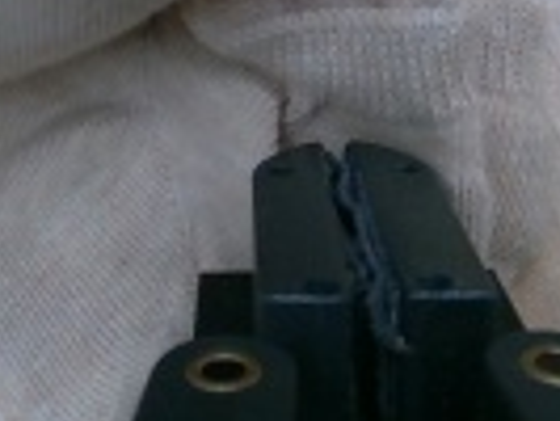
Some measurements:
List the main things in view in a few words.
Pale fabric, black gripper fingers

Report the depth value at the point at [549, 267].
11.0 centimeters

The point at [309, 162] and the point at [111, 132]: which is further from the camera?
the point at [111, 132]

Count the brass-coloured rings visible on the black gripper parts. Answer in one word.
Two

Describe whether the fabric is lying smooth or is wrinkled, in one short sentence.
The fabric is wrinkled, with folds in it.

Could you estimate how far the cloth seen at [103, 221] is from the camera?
11.3 centimeters

